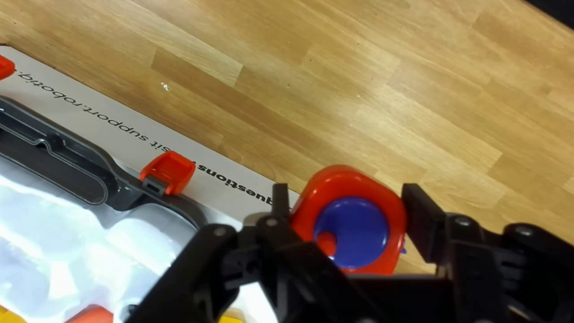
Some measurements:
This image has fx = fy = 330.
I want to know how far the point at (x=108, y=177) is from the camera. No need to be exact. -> 24 centimeters
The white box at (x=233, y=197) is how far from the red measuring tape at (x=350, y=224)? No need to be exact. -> 18 centimeters
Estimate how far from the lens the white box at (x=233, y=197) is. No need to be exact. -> 31 centimeters
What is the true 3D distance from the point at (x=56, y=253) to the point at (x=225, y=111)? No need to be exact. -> 20 centimeters
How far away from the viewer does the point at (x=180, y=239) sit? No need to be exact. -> 24 centimeters
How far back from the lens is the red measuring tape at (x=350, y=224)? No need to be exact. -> 15 centimeters
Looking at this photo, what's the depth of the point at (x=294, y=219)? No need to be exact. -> 15 centimeters
